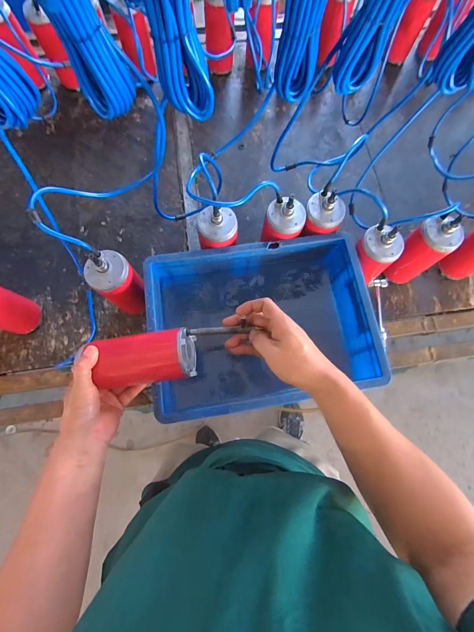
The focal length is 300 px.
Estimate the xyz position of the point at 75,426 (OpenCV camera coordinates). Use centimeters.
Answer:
(-21.8, 14.9, 39.7)

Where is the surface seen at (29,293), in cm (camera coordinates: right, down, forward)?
(-47.2, -5.1, 67.3)

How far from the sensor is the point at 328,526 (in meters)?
0.292

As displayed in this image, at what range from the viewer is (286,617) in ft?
0.624

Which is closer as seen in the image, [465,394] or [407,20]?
[407,20]

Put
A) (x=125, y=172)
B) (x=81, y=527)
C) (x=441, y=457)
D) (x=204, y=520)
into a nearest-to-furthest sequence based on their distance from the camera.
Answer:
(x=204, y=520) → (x=81, y=527) → (x=125, y=172) → (x=441, y=457)

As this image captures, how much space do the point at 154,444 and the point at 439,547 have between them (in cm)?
117.5

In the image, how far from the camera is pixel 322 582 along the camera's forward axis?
224 millimetres

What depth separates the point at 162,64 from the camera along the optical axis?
34.6 cm

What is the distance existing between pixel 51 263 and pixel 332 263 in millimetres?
639

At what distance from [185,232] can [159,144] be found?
0.775ft

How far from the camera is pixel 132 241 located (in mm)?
707

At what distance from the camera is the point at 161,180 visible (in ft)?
2.470

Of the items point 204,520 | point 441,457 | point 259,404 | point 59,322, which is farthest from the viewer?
point 441,457

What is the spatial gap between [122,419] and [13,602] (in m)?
1.075

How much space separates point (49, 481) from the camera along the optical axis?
14.30 inches

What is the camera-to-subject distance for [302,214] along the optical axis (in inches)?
21.71

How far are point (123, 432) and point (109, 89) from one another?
4.171ft

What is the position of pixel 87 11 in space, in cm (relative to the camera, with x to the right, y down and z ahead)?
(-15.3, -31.2, 30.2)

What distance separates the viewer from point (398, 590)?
215 mm

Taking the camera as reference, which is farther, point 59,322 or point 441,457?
point 441,457

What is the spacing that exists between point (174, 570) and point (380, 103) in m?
1.132

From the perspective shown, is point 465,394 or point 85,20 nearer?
point 85,20
